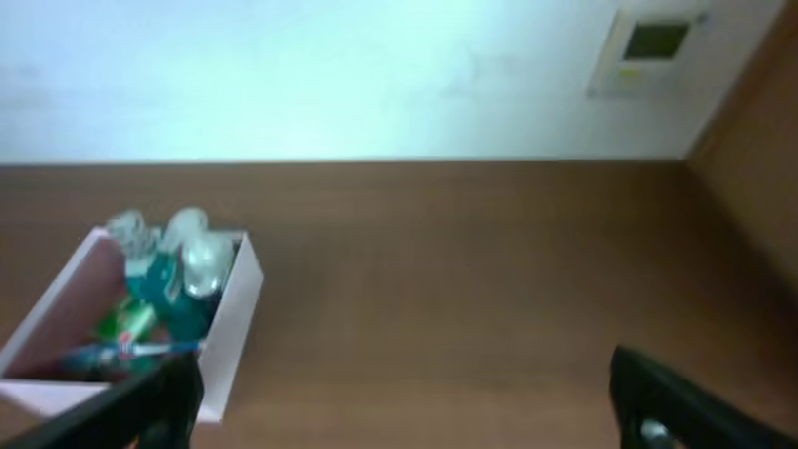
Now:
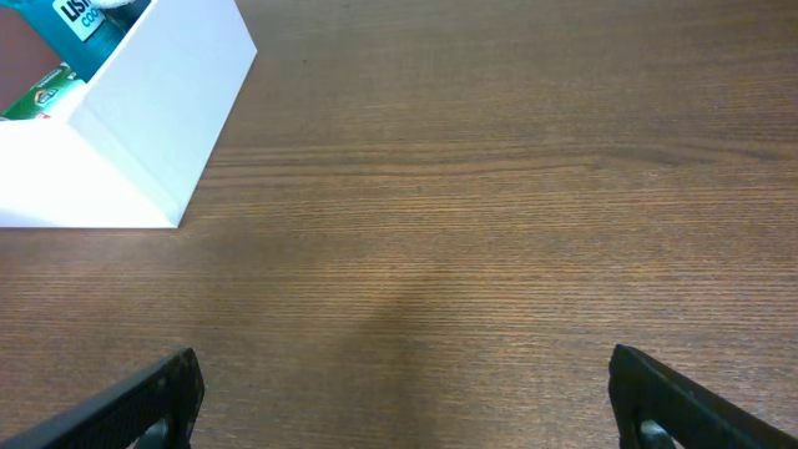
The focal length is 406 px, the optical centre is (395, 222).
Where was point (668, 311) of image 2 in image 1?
out of view
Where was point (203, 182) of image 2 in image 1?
[234, 386]
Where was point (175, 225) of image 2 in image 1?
[219, 418]
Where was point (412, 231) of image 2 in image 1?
[361, 425]
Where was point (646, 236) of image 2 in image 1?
[478, 431]
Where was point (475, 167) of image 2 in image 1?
[396, 382]
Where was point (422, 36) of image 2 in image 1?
[369, 276]
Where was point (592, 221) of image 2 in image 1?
[454, 421]
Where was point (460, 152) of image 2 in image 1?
[389, 371]
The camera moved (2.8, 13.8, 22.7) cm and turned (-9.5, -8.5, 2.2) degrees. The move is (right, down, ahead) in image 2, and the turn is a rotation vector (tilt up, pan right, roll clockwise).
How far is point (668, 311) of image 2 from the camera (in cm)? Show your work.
Same point in image 1: out of view, so can't triangulate
Depth by eye ≈ 19.1 cm
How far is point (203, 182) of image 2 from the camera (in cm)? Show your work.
Same point in image 1: (234, 386)
Lens distortion: small
Corrected for the turn = (234, 386) rotated by (9.5, 8.5, -2.2) degrees = (311, 311)
Disparity in y = 311 - 182 = 129 px
Pixels from centre = 311 - 222 = 89 px
Depth = (focal length × move down - pixels from centre × move ahead) / disparity = (406 × 13.8 - 89 × 22.7) / 129 = (5602.8 - 2020.3) / 129 = 3582.5 / 129 = 27.8 cm
